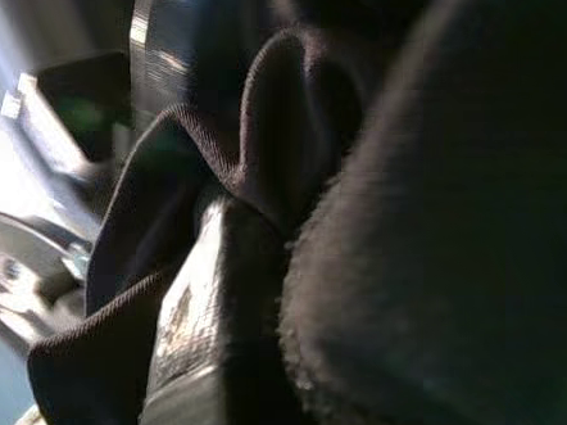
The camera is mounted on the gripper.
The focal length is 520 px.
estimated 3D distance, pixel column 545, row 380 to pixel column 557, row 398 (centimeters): 0.3
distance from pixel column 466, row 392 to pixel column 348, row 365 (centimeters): 1.5
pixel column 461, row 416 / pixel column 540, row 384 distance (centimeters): 1.1
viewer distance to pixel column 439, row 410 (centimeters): 7.0
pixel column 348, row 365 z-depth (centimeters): 7.2
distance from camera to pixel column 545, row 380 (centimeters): 7.1
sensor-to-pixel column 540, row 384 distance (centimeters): 7.0
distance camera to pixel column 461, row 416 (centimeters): 6.9
